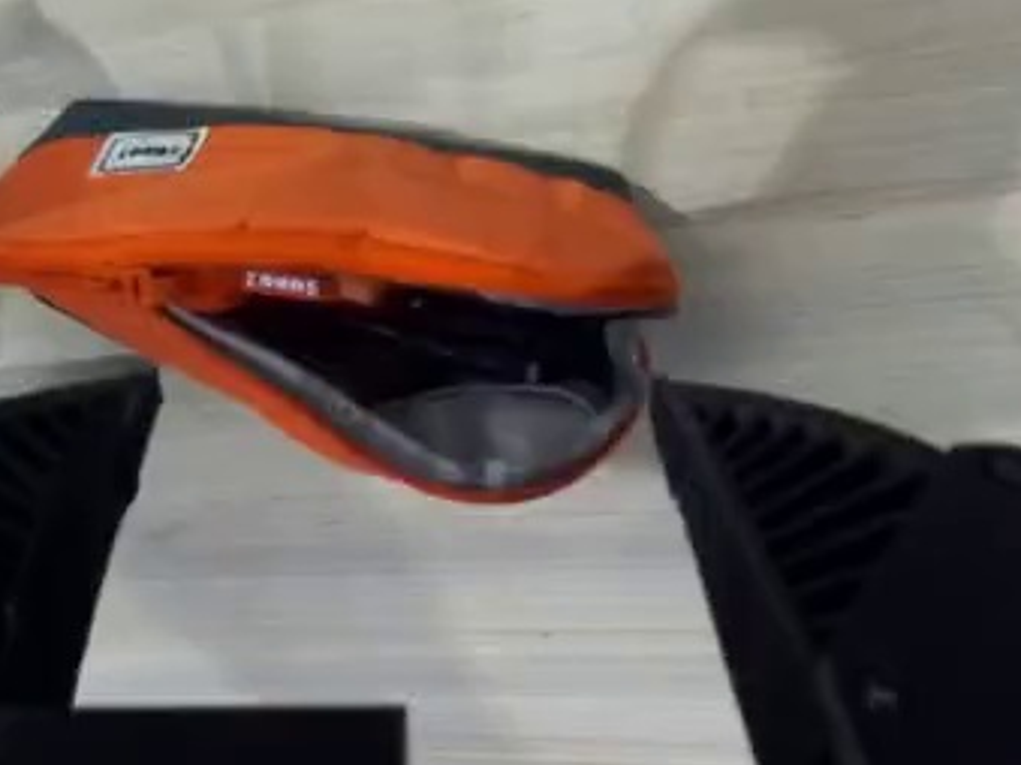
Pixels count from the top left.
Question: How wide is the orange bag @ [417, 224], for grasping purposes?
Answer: About 9.2 centimeters.

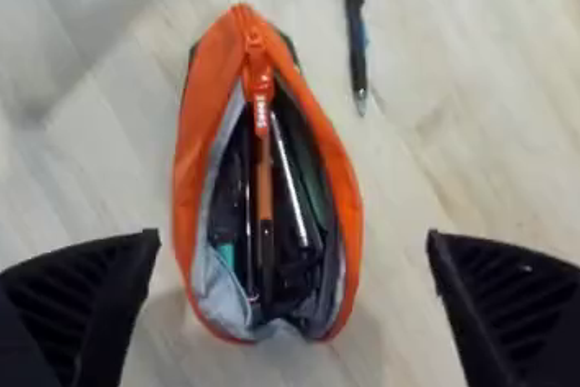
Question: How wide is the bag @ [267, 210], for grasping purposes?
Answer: About 10.9 centimeters.

